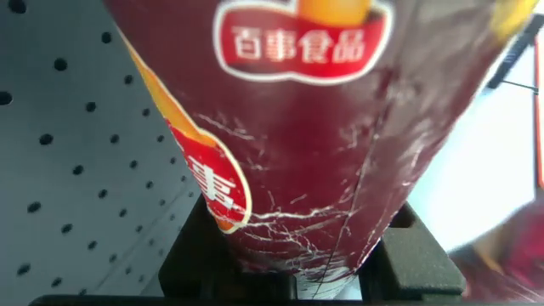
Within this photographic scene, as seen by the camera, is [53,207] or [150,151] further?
[150,151]

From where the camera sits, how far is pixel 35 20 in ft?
0.356

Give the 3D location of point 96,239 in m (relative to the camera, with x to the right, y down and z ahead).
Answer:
(-0.107, 0.050, 0.168)

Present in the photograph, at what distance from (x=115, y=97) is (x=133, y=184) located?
0.198 feet

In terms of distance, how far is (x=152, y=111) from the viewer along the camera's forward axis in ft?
0.570

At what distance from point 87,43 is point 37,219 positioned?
0.087 meters

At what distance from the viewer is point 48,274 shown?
0.485ft

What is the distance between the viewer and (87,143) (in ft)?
0.464

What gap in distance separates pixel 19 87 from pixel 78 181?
0.173ft

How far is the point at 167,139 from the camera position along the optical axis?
19.4 cm

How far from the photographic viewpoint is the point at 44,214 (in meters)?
0.134

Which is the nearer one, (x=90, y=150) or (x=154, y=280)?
(x=90, y=150)

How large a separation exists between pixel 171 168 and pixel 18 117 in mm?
103

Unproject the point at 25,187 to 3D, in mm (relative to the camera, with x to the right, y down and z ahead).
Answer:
(-109, 14, 122)

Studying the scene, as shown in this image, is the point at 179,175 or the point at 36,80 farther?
the point at 179,175

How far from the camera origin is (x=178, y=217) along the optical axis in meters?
0.240

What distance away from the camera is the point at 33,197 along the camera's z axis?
127 mm

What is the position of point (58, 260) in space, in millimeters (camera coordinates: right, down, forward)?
(-116, 57, 150)

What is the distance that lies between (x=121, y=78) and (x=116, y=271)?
135 millimetres

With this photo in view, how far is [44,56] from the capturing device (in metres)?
0.114

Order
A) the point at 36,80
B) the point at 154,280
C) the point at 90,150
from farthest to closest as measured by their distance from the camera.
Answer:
the point at 154,280 > the point at 90,150 > the point at 36,80

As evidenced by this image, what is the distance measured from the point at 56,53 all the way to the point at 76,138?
39mm

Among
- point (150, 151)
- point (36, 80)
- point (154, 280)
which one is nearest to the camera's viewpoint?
point (36, 80)
